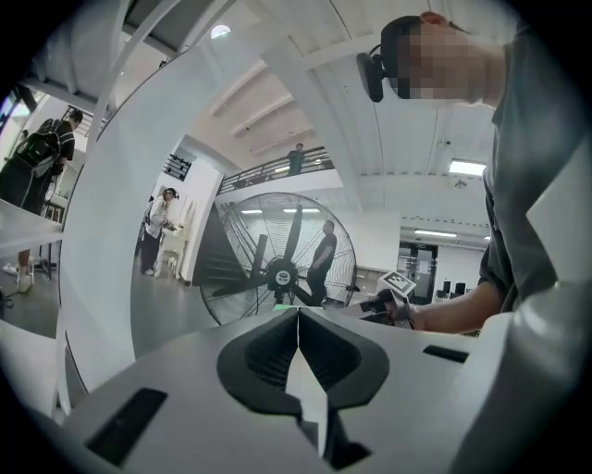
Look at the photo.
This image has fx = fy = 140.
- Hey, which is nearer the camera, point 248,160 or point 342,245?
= point 342,245
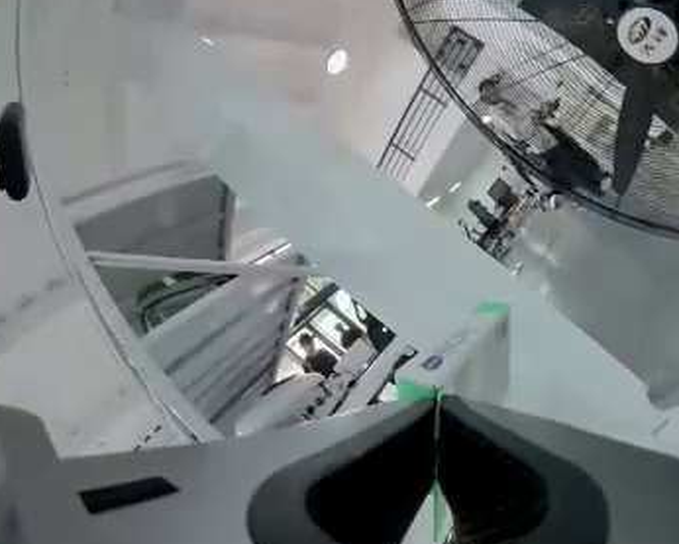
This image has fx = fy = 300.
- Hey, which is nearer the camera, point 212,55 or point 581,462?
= point 581,462
